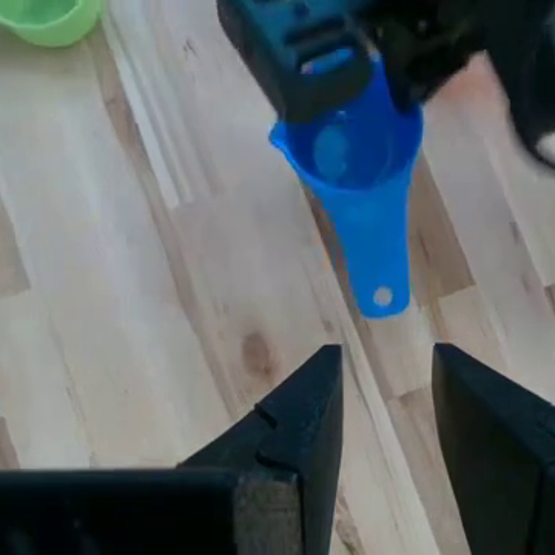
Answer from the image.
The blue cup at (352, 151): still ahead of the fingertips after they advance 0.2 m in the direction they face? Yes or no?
no
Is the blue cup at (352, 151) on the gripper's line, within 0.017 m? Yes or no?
no
